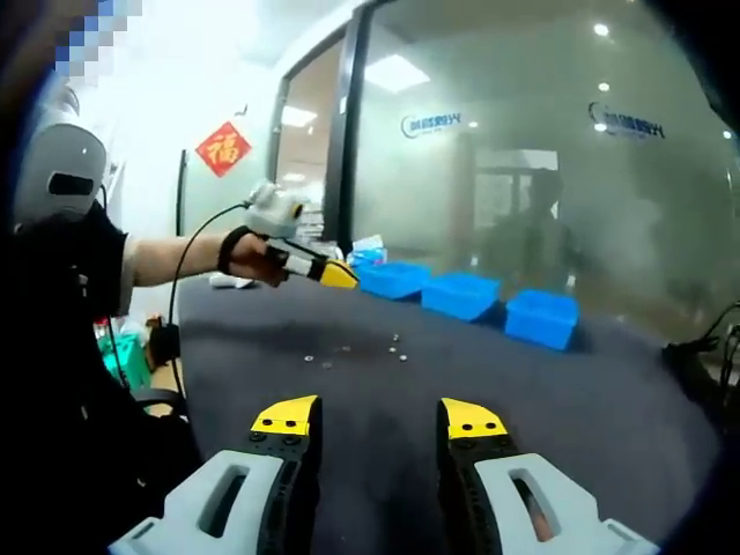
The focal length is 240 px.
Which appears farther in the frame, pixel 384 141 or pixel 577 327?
pixel 384 141

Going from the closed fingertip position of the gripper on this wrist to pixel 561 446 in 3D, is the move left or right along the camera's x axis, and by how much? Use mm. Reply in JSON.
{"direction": "right", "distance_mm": 138}

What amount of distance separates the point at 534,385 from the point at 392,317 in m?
0.260

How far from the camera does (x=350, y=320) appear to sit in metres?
0.394

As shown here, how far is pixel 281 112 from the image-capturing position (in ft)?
4.834

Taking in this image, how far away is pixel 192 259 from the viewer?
27.4 cm

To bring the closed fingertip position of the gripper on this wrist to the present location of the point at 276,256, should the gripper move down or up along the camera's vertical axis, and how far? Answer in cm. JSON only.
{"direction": "up", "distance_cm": 9.2}

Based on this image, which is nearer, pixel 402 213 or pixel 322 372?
pixel 322 372

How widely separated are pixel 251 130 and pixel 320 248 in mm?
1385

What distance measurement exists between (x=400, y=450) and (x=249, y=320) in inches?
12.42

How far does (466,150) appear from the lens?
62.5cm

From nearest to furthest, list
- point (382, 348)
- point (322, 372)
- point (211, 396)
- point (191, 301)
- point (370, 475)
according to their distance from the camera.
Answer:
point (370, 475) → point (211, 396) → point (322, 372) → point (382, 348) → point (191, 301)

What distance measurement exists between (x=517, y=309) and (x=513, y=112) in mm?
570

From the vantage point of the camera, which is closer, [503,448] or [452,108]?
[503,448]

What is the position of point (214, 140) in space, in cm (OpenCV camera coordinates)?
(-119.3, -103.4, 122.4)

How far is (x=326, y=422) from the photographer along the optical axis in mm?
174

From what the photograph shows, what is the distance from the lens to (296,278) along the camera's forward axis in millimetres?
671

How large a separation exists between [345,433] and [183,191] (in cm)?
185.3

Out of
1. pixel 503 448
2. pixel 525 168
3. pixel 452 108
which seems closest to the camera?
pixel 503 448

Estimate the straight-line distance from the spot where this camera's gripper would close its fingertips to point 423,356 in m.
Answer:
0.172

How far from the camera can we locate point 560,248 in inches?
19.42

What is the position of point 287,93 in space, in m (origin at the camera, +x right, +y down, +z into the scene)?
(-0.764, -1.566, 1.435)

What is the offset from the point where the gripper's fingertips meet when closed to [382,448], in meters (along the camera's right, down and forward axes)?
(-0.010, 0.066, 0.025)

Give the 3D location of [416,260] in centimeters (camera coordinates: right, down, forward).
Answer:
(12.3, -8.1, 82.8)

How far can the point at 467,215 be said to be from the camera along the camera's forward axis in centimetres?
66.9

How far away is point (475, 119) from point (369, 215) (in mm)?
552

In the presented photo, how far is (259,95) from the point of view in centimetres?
130.5
